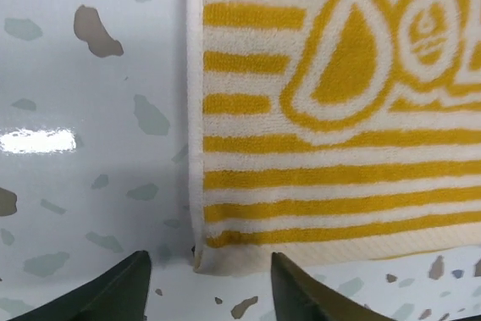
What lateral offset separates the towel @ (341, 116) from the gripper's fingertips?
right by 2.3 inches
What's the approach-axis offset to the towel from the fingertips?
1.7 inches
